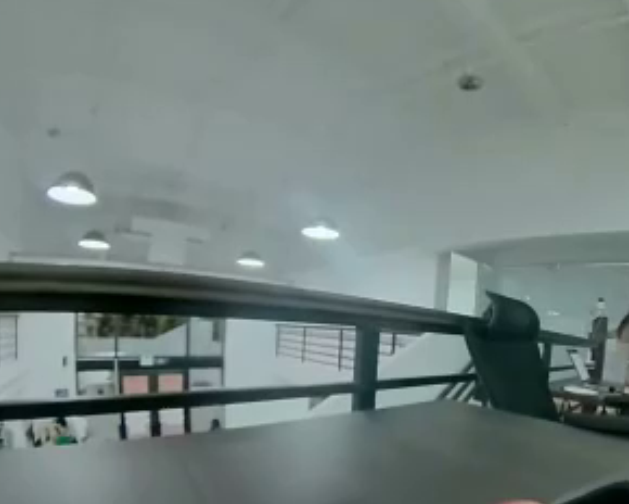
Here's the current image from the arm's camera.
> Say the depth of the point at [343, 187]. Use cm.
about 566.7 centimetres
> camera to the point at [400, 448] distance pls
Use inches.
about 18.2 inches
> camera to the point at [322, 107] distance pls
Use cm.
about 405.3 centimetres
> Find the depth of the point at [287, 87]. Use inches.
about 150.5 inches
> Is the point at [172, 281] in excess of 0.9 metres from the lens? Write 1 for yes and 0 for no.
0
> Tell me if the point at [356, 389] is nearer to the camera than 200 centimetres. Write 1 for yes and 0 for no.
1
